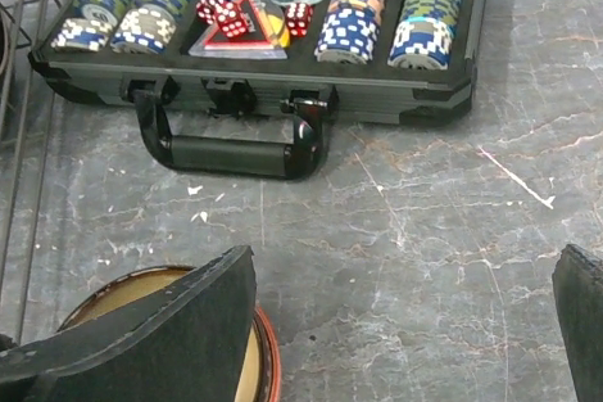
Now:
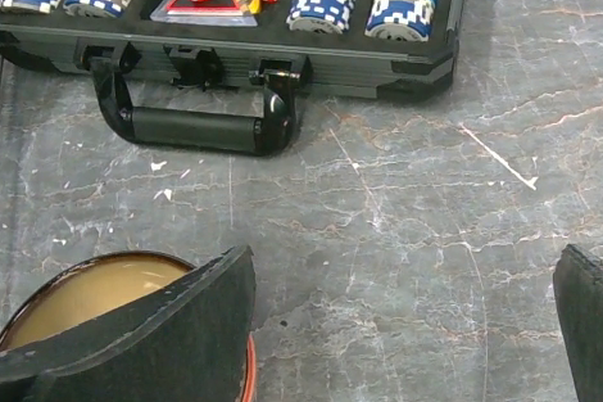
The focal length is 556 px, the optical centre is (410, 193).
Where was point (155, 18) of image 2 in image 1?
[193, 53]
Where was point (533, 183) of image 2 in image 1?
[550, 202]
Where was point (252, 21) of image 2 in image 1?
[282, 54]
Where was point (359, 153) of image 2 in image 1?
[383, 176]
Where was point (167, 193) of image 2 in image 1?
[203, 215]
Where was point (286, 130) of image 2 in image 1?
[314, 155]
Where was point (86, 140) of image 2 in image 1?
[128, 167]
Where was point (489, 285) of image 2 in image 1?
[509, 301]
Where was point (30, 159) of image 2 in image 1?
[77, 185]
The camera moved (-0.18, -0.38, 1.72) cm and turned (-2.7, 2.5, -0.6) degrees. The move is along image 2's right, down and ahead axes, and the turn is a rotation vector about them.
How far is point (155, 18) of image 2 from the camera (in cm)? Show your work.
Match in image 1: (193, 53)
Lens distortion: small
With the camera's turn undone = (193, 53) rotated by (2.7, -2.5, 0.6) degrees = (163, 19)
Parallax in x = 163 − 155 = 8 px, too small to triangulate
Depth ≈ 36.9 cm
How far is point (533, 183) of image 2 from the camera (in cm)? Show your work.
Match in image 1: (550, 202)
Lens distortion: small
With the camera's turn undone = (550, 202) rotated by (2.7, -2.5, 0.6) degrees = (525, 177)
Parallax in x = 525 − 533 = -8 px, too small to triangulate
Depth ≈ 35.3 cm
